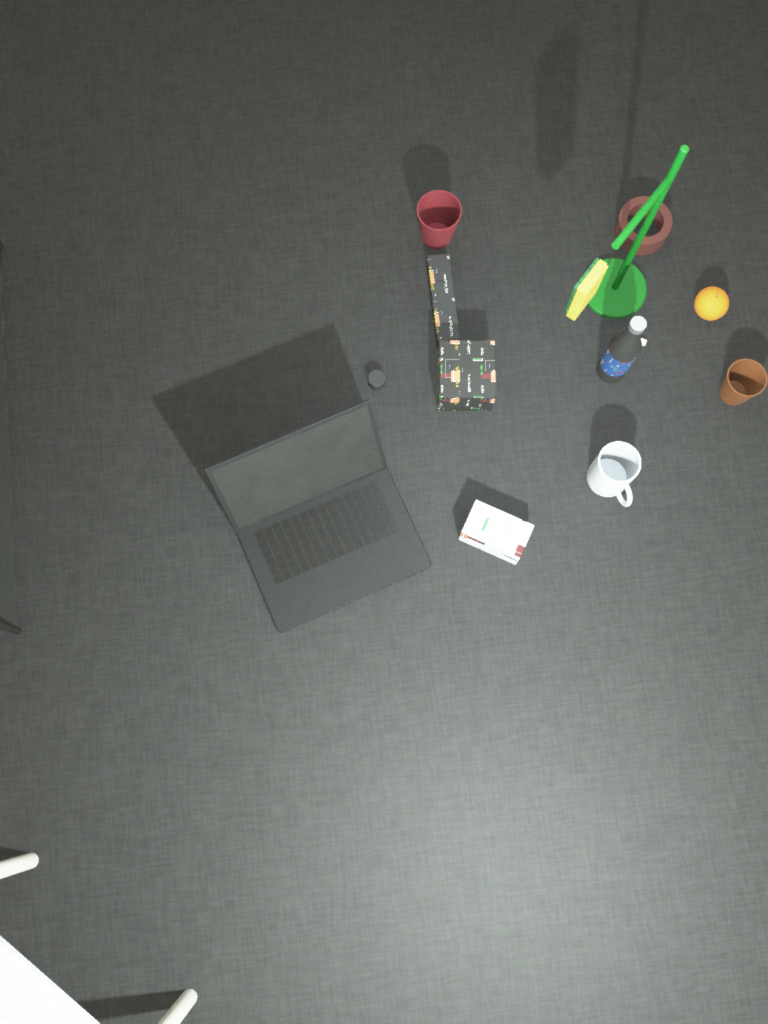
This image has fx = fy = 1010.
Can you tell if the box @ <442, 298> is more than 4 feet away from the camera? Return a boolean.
true
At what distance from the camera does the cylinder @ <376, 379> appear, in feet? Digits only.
6.7
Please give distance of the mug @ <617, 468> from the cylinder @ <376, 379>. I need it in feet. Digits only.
1.7
